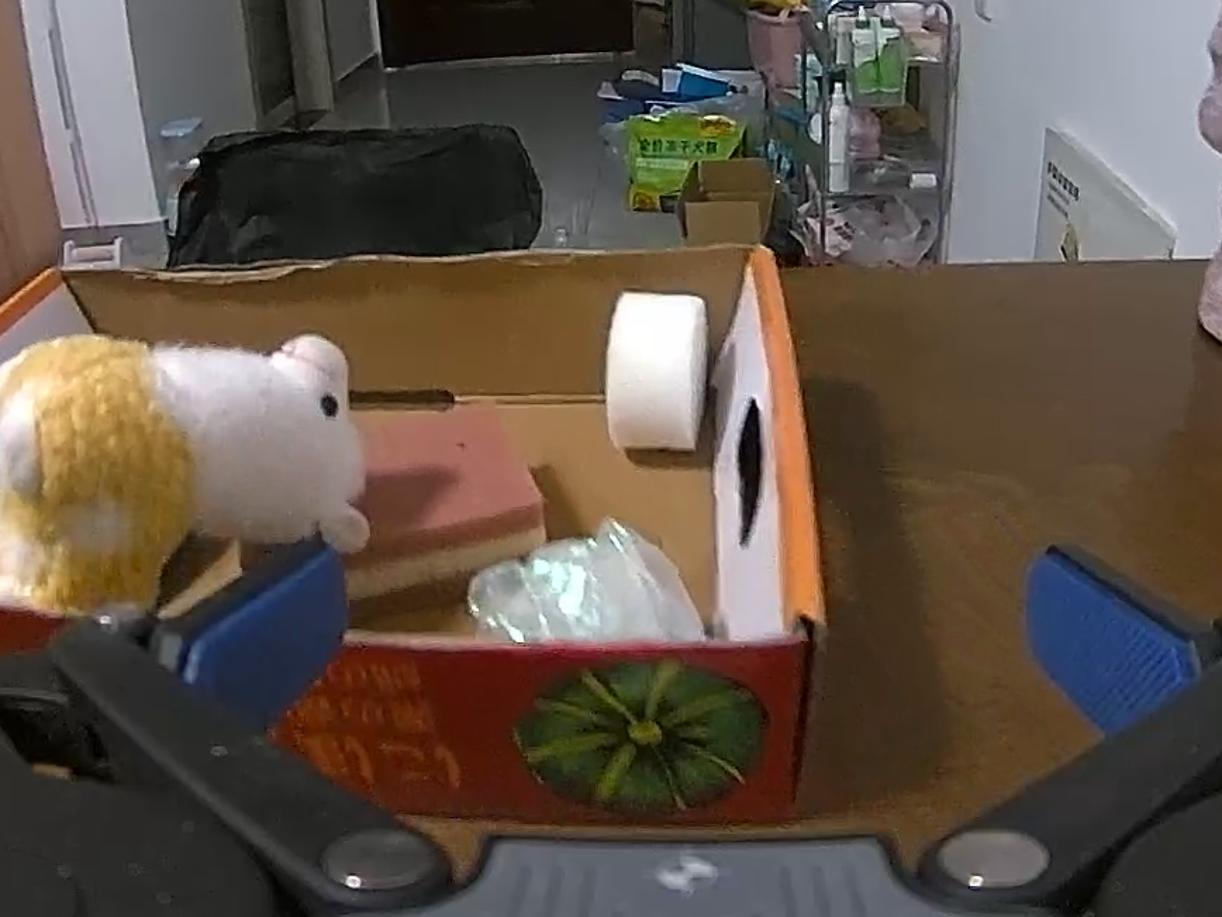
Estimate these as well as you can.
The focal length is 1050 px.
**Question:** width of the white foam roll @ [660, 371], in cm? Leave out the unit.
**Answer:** 3.7

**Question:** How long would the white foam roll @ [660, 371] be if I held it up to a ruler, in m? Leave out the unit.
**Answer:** 0.060

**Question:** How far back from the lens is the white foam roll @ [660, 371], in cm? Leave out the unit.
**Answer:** 38.4

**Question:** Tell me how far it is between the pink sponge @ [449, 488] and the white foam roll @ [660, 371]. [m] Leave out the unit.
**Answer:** 0.091

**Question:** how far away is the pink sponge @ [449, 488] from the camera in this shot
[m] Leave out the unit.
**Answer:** 0.336

